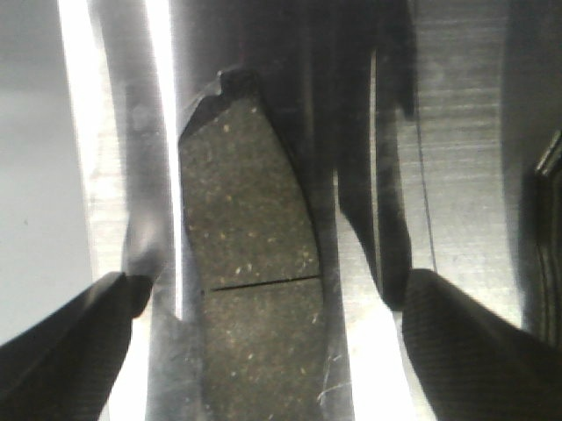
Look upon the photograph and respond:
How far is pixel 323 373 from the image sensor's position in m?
0.129

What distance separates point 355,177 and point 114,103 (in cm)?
7.1

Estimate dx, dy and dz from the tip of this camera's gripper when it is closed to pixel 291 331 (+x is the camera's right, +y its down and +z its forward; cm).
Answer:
(0.6, 0.9, 0.1)

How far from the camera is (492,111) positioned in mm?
124

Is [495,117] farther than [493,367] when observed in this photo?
Yes

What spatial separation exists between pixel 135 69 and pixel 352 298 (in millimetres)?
91

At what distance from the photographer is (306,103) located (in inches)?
4.76

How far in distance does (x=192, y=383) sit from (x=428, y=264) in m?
0.081

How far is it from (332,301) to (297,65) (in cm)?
6.9

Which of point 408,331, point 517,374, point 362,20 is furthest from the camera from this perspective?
point 362,20

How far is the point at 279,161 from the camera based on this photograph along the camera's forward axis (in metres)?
0.118

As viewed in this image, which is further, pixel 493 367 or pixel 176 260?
pixel 176 260

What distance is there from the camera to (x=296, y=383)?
12.8 centimetres

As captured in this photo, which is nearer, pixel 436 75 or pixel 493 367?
pixel 493 367

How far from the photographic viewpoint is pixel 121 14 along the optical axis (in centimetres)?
11.8

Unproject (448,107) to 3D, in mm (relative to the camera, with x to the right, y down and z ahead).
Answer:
(51, -24, 124)

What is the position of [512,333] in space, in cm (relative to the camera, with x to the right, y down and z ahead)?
(4.5, 2.6, 8.1)

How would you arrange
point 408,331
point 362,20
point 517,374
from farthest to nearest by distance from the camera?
point 362,20, point 408,331, point 517,374

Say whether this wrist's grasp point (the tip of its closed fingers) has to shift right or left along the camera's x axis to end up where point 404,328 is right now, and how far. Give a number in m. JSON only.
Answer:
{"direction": "right", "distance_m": 0.031}

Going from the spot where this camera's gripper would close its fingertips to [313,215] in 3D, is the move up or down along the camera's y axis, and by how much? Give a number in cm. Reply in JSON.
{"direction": "up", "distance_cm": 2.3}

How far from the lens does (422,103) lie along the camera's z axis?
12.4 cm

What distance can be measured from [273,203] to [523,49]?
8.2cm

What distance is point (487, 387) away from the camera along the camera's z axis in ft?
0.209

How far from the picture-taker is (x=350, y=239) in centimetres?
12.7

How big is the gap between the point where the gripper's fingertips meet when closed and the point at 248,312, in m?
0.008

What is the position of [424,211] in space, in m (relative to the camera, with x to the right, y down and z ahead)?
(0.046, 0.006, 0.128)
